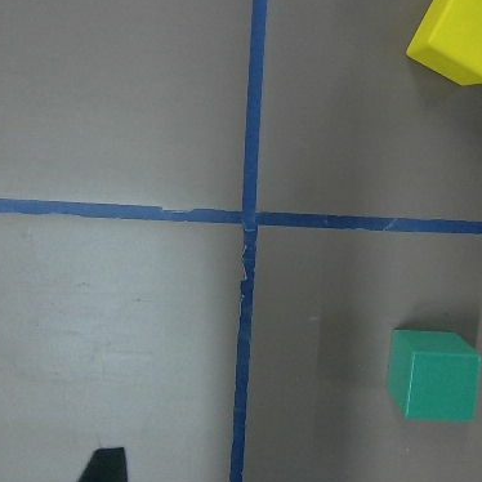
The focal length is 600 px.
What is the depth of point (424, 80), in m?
0.42
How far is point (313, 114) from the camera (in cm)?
42.1
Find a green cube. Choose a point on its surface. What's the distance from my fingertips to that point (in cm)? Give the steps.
Where the fingertips would meet: pixel (305, 457), depth ≈ 16.0 cm
Green cube: pixel (433, 366), depth ≈ 40.8 cm
Ahead = object depth - fingertip depth = 40.8 - 16.0 = 24.8 cm
Right of the fingertips ≈ 10.7 cm
Down from the fingertips ≈ 2.7 cm
Total distance = √(ahead² + right² + down²) = √(24.8² + 10.7² + 2.7²) = 27.1 cm
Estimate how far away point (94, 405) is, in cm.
45.2
